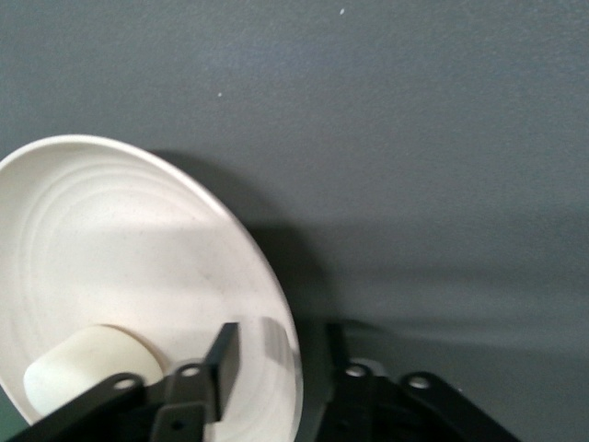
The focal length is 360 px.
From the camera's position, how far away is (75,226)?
0.189 metres

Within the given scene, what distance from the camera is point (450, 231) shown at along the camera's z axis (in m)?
0.140

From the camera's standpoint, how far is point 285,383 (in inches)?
6.38

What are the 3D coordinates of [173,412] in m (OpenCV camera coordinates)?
(-0.032, 0.049, 0.090)

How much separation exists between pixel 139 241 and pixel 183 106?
0.071 meters

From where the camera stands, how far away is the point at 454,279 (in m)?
0.144

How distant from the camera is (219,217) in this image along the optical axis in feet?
0.486

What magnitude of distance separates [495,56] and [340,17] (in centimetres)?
5.6

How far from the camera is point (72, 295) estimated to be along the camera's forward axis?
0.203 m

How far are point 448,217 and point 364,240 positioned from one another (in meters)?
0.034

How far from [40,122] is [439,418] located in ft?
0.726

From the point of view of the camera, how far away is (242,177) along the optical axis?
160mm

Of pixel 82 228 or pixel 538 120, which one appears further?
pixel 82 228

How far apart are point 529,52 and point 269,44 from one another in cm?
9.3

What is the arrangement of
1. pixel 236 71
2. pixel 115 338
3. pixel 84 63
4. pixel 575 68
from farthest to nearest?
pixel 115 338
pixel 84 63
pixel 236 71
pixel 575 68

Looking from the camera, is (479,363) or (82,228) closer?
(479,363)

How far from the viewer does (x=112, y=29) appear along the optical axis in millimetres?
160

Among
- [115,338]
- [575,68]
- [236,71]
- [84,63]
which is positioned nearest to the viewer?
[575,68]

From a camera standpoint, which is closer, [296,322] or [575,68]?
[575,68]

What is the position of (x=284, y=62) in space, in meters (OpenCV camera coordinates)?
(-0.005, -0.064, 0.142)

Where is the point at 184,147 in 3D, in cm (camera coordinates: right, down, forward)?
(-5.2, -3.5, 16.4)

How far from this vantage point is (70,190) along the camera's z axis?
0.587ft
